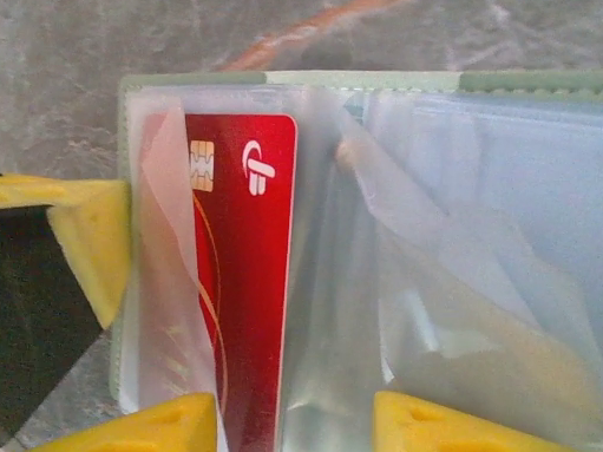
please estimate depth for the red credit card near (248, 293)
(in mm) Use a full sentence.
The red credit card near (248, 293) has a depth from the camera of 105 millimeters.
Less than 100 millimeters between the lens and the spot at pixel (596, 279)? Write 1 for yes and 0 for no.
1
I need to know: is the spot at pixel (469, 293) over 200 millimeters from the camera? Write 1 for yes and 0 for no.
0
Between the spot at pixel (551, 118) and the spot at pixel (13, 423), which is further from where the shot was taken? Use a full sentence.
Checking the spot at pixel (13, 423) against the spot at pixel (551, 118), the farther from the camera turns out to be the spot at pixel (13, 423).
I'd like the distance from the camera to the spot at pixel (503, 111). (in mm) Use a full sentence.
The z-distance from the camera to the spot at pixel (503, 111) is 79 millimeters.
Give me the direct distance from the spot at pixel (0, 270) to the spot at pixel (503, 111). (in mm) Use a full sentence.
The segment joining the spot at pixel (0, 270) and the spot at pixel (503, 111) has a length of 101 millimeters.
